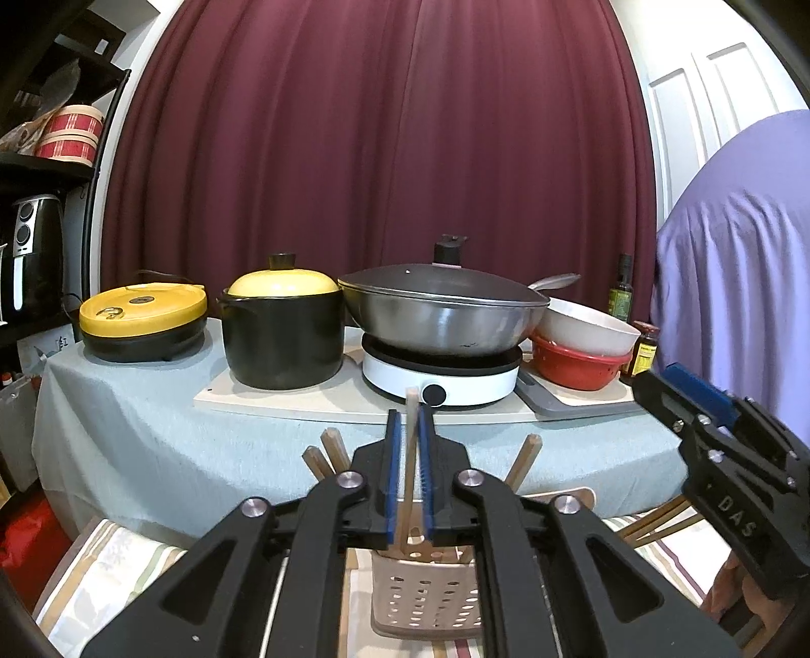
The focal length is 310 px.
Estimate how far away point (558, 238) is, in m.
0.819
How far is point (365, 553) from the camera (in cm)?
29.8
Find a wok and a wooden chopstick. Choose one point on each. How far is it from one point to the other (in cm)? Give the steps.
Wok: at (426, 309), depth ≈ 36.0 cm
Wooden chopstick: at (333, 442), depth ≈ 11.3 cm
Difference across the image ≈ 9.0 cm
Depth difference = 36.0 - 11.3 = 24.7 cm
Total distance = sqrt(difference across the image^2 + depth difference^2) = sqrt(9.0^2 + 24.7^2) = 26.3 cm
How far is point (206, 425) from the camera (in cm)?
34.3
